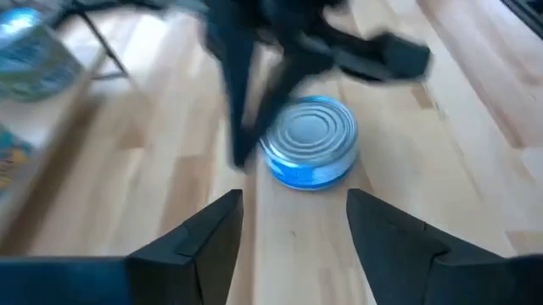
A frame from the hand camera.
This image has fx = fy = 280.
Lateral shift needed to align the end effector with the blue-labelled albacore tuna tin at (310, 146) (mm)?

18 mm to the right

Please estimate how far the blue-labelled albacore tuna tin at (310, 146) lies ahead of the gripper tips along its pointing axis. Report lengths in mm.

108 mm

